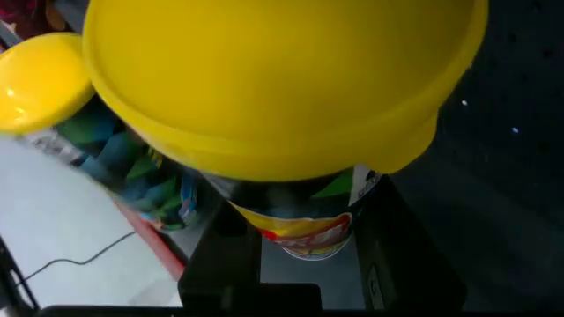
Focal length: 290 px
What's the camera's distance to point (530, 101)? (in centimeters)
24.2 cm.
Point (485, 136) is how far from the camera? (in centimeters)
29.2 cm.
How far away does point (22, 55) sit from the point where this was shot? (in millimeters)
148 mm.
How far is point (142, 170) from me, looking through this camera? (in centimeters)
20.8 cm.
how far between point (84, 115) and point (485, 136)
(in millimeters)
342 mm.
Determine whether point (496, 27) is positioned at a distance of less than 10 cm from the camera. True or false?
False.
